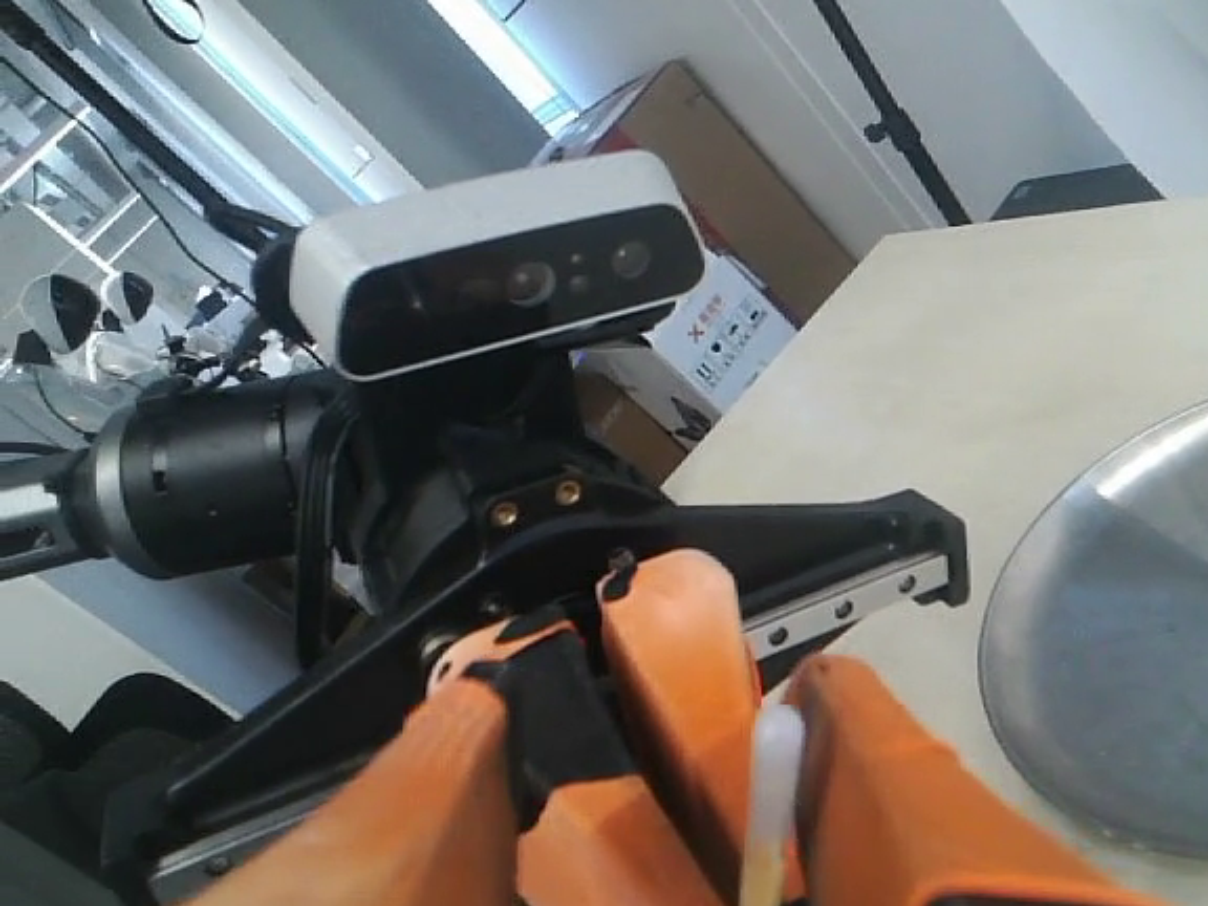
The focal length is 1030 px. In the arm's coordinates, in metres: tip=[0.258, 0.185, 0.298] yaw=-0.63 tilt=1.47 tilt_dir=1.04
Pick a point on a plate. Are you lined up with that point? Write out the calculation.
Plate: at (1194, 630)
Going straight down, the gripper lands at: (745, 802)
Offset right in the image ≈ 0.044 m
Offset up in the image ≈ 0.292 m
Image right, in the arm's axes = (cos(yaw), sin(yaw)) = (cos(-0.63), sin(-0.63)) = (0.808, -0.589)
Image up, in the arm's axes = (-sin(yaw), cos(yaw)) = (0.589, 0.808)
Move = offset right × image right + offset up × image up = 0.044 × (0.808, -0.589) + 0.292 × (0.589, 0.808) = (0.208, 0.210) m
Target = tip + move = (0.258, 0.185) + (0.208, 0.210) = (0.466, 0.395) m
Length of the move = √(0.208² + 0.210²) = 0.296 m
Lined up (within 0.02 m)? 0.296 ≥ 0.02, so no
